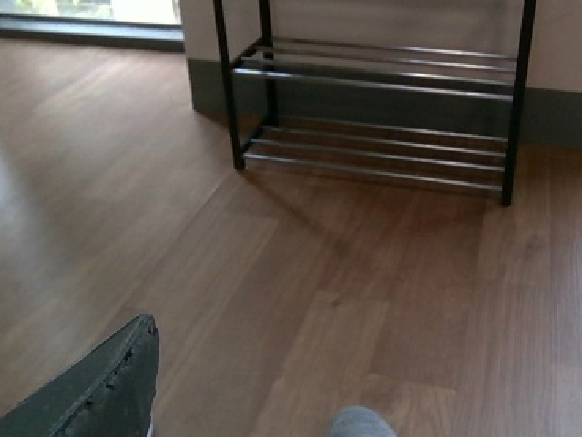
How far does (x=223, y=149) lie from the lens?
1.262 m

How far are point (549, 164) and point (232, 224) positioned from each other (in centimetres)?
60.0

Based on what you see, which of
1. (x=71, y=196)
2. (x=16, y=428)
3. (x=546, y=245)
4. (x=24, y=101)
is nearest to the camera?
(x=16, y=428)

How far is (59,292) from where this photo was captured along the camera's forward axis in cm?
93.3

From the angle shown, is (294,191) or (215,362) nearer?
(215,362)

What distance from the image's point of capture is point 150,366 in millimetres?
100

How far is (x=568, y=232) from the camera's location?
954mm

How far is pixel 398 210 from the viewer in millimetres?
1039

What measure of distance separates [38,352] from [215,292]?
231mm

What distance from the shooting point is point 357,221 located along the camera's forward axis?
1.021 meters

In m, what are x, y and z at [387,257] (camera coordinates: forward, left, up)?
(0.936, -0.145, -0.059)

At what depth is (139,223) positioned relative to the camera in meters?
1.059

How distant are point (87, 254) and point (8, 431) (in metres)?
0.963

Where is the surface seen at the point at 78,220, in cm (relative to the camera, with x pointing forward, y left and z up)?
(108.0, 34.6, -0.2)

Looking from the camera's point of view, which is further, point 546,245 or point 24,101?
point 24,101

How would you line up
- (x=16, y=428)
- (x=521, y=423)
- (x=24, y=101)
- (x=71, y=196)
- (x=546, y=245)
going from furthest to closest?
1. (x=24, y=101)
2. (x=71, y=196)
3. (x=546, y=245)
4. (x=521, y=423)
5. (x=16, y=428)

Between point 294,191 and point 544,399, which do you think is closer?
point 544,399

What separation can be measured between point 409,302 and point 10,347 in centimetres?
52.0

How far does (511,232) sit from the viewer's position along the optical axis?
3.166ft

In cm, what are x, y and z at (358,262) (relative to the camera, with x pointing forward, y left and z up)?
(93.1, -10.2, -6.5)

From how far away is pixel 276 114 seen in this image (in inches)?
54.92

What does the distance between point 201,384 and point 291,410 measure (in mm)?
117

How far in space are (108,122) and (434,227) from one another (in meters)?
0.771
